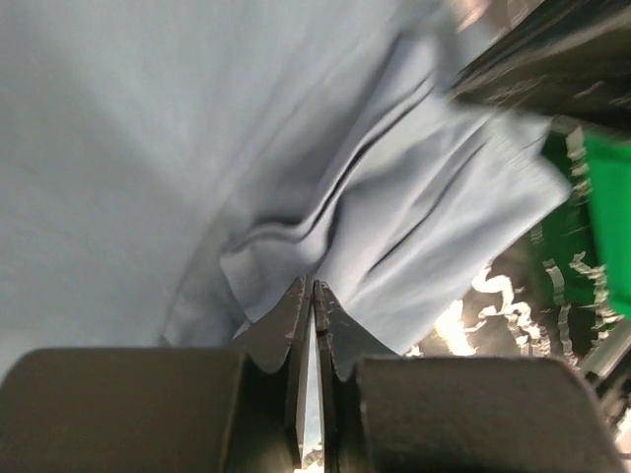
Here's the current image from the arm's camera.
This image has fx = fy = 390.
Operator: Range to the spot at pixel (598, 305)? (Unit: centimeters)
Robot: Roughly 36 cm
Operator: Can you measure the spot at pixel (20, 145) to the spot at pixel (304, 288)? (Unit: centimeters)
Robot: Roughly 11 cm
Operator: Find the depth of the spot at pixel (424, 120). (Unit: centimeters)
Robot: Roughly 19 cm
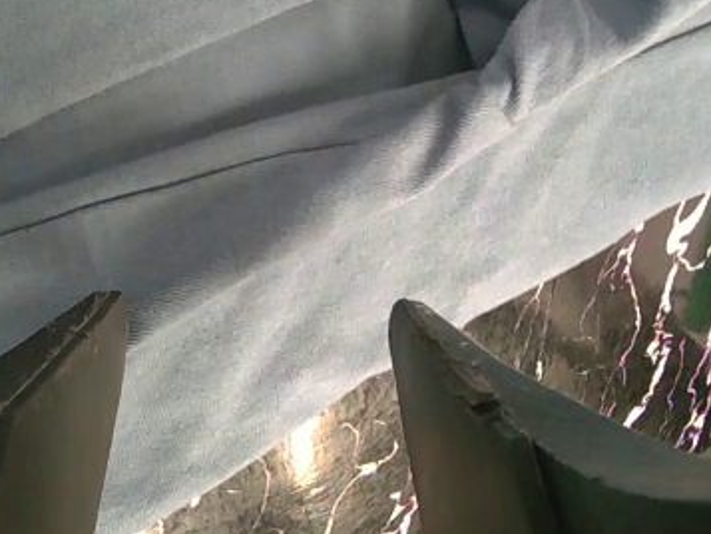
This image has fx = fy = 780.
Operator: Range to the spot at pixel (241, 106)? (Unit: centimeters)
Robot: Roughly 16 cm
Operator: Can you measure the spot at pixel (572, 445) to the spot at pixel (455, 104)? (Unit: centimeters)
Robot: Roughly 10 cm
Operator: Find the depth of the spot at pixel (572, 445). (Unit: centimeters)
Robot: Roughly 8 cm
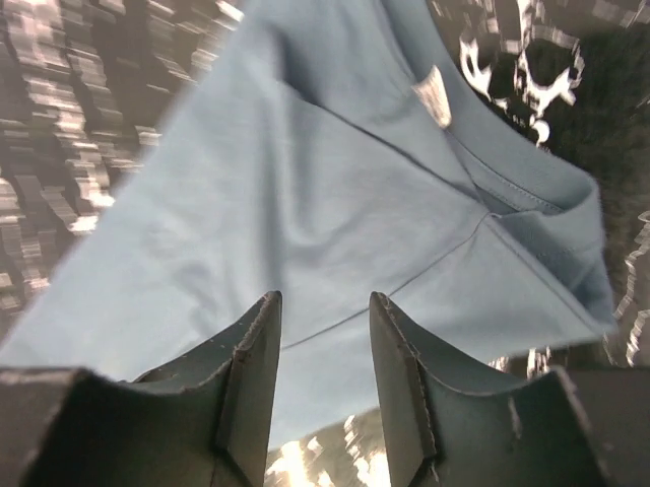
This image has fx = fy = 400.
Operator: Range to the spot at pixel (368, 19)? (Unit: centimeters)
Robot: Roughly 21 cm
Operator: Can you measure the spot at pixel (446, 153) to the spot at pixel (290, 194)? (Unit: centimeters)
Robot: Roughly 10 cm
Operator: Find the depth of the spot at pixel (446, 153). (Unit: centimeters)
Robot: Roughly 22 cm
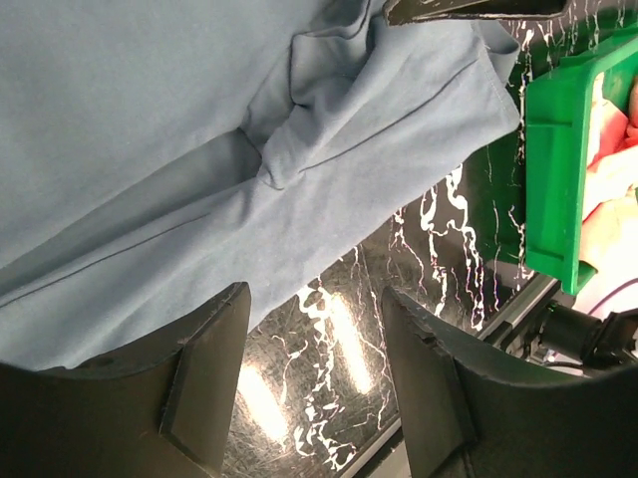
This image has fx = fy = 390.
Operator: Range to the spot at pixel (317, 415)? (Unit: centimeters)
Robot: Roughly 31 cm
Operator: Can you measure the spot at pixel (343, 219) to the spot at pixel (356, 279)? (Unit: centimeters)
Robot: Roughly 7 cm
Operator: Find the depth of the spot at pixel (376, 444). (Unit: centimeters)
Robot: Roughly 38 cm
